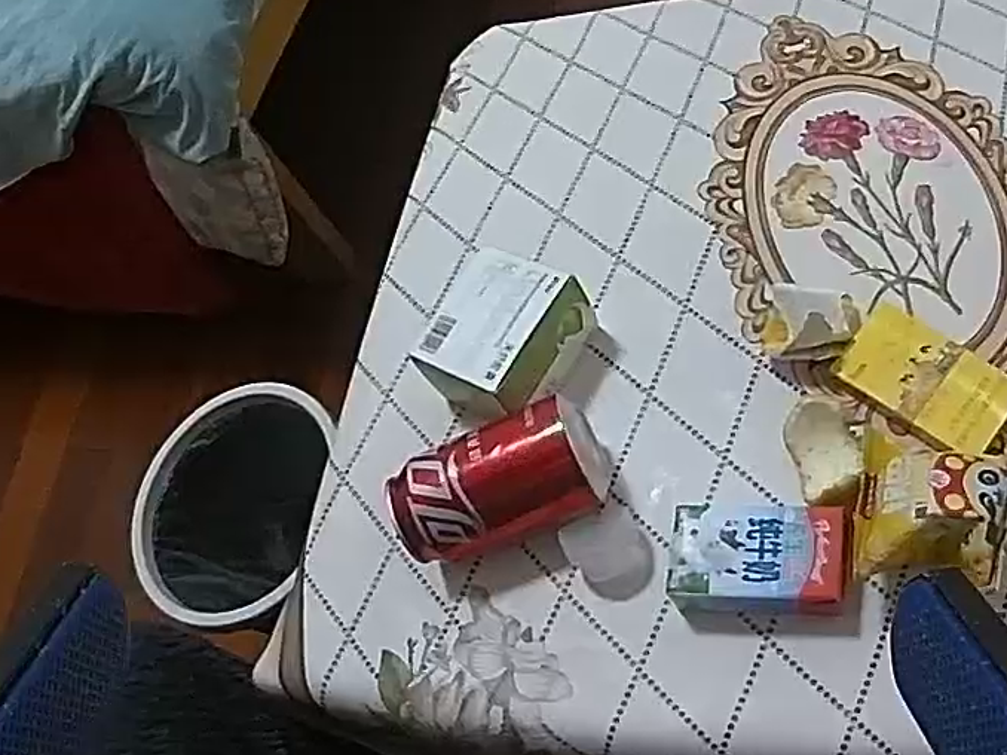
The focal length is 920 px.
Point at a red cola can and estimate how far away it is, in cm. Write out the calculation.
Pixel: (495, 479)
Opposite edges: (472, 430), (523, 539)
Size in the image = sqrt((523 - 472)**2 + (539 - 430)**2) = 120 px
Actual size ~ 6.5 cm
Distance from the camera = focal length * actual size / size in the image = 920 * 6.5 / 120 = 49.8 cm
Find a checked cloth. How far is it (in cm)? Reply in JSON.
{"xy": [776, 694], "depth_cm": 41.4}
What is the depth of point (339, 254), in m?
1.287
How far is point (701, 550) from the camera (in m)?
0.438
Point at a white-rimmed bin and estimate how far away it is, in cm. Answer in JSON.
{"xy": [238, 498], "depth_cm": 96.1}
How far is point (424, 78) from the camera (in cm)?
154.4
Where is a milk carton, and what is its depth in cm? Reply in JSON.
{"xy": [761, 559], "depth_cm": 42.4}
